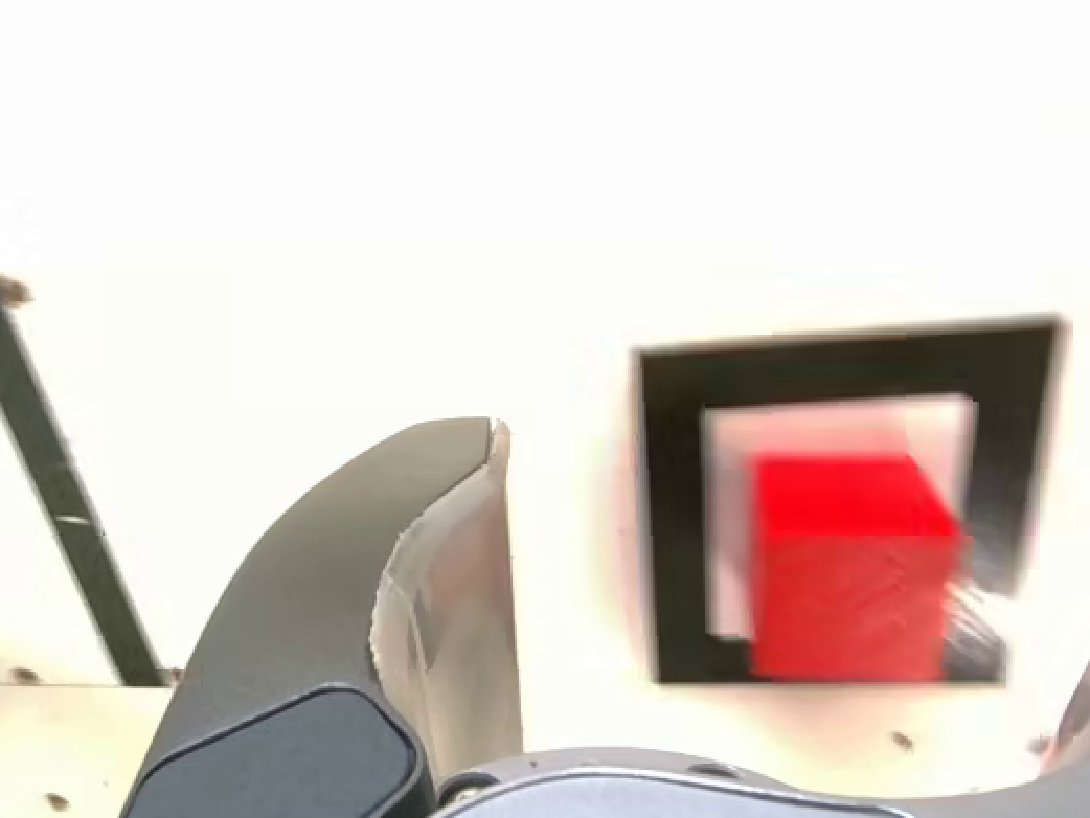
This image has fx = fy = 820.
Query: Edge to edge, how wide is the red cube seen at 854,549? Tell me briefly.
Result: 1.6 in wide.
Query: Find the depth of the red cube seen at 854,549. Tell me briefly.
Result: Looks like 6.9 in.
